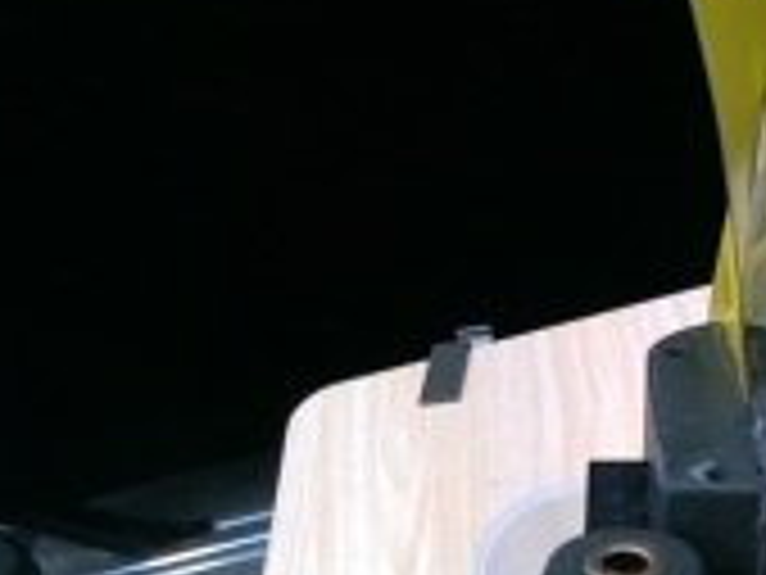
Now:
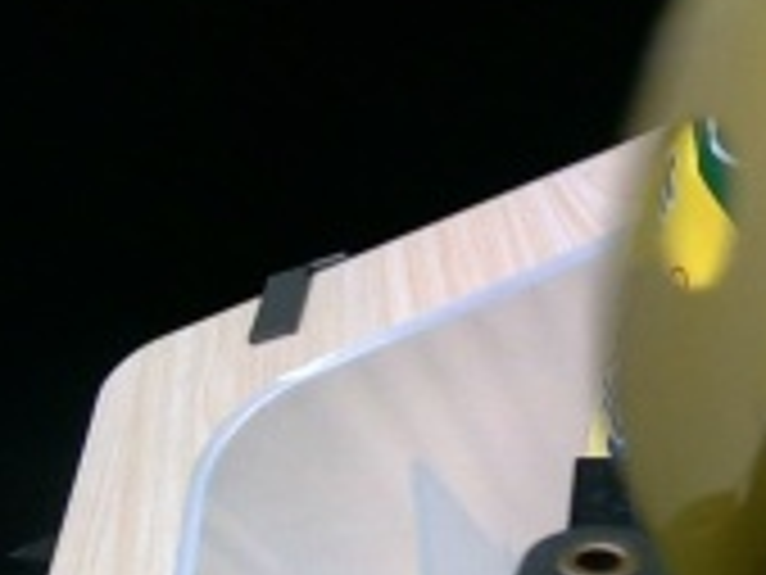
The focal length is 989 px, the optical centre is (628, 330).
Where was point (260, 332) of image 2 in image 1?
[428, 395]
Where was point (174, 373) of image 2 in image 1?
[353, 419]
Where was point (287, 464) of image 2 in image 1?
[529, 557]
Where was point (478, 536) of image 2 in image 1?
out of view
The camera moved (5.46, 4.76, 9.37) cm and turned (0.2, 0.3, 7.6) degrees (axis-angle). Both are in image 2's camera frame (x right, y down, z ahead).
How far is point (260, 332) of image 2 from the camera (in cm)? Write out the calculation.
Match in image 1: (428, 395)
Lens distortion: small
Corrected for the turn = (428, 395) rotated by (-0.2, -0.3, -7.6) degrees = (433, 425)
Shift in x = 433 - 260 = 173 px
Pixels from centre = 433 - 628 = -195 px
Depth = (focal length * move right - pixels from centre * move ahead) / shift = (989 * 5.46 - (-195) * 9.37) / 173 = (5399.94 - (-1827.15)) / 173 = 7227.09 / 173 = 41.8 cm
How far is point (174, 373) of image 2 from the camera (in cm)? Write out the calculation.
Match in image 1: (353, 419)
Lens distortion: small
Corrected for the turn = (353, 419) rotated by (-0.2, -0.3, -7.6) degrees = (362, 459)
Shift in x = 362 - 174 = 188 px
Pixels from centre = 362 - 628 = -266 px
Depth = (focal length * move right - pixels from centre * move ahead) / shift = (989 * 5.46 - (-266) * 9.37) / 188 = (5399.94 - (-2492.42)) / 188 = 7892.36 / 188 = 42.0 cm
